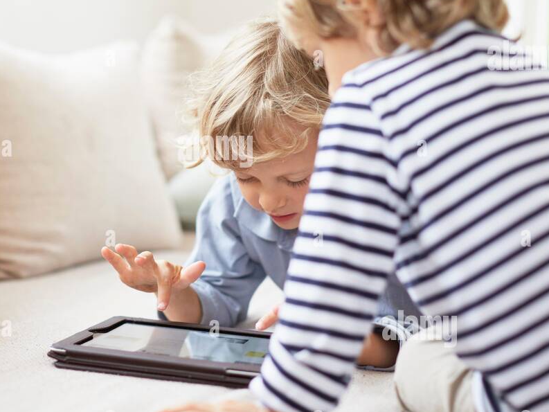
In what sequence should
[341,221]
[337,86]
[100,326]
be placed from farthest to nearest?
1. [100,326]
2. [337,86]
3. [341,221]

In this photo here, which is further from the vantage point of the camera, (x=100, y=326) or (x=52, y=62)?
(x=52, y=62)

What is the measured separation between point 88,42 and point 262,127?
4.53 feet

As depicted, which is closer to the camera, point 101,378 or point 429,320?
point 101,378

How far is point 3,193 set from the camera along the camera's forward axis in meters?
1.46

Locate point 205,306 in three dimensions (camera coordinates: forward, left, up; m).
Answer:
(1.23, 0.10, -0.15)

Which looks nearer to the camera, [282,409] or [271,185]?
[282,409]

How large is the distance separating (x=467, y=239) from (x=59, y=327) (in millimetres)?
651

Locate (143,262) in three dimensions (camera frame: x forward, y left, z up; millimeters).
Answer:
(1132, 178, -77)

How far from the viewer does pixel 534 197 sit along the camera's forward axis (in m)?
0.71

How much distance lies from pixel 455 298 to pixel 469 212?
0.24 feet

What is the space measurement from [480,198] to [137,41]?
2.03 meters

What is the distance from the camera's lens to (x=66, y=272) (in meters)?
1.51

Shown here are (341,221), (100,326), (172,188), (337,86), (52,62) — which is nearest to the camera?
(341,221)

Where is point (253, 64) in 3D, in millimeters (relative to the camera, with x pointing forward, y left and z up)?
(1131, 29, 192)

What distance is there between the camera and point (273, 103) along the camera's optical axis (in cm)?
107

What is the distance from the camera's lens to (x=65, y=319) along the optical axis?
1199 millimetres

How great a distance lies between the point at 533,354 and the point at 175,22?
1657 millimetres

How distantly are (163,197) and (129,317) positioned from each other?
647 millimetres

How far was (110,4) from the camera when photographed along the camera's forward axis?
7.86 ft

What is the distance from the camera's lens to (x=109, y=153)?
162 cm

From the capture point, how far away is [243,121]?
1.07 meters

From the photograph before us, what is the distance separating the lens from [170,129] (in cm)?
202
